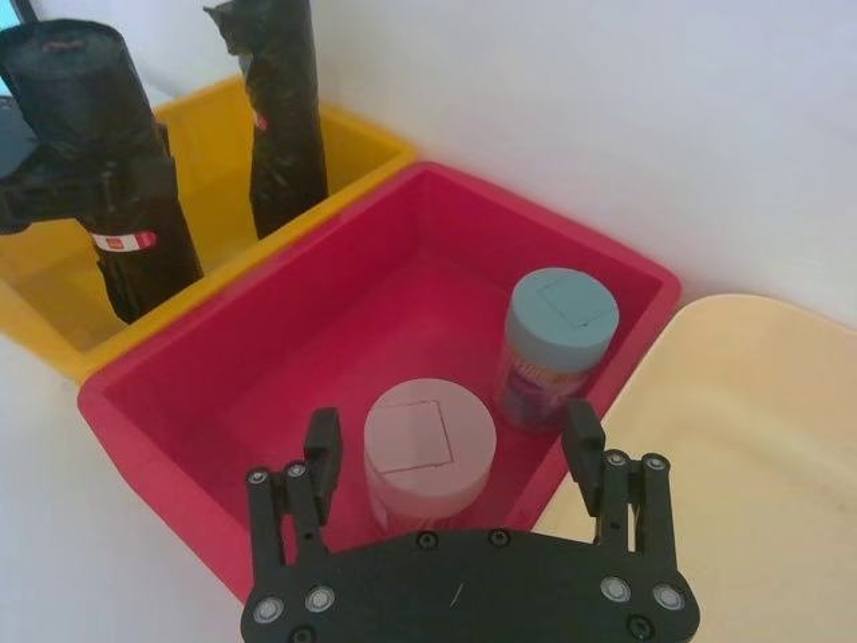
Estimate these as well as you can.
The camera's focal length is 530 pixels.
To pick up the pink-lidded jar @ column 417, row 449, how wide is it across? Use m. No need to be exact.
Close to 0.05 metres.
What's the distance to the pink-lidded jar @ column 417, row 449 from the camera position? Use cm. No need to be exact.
Roughly 19 centimetres from the viewpoint.
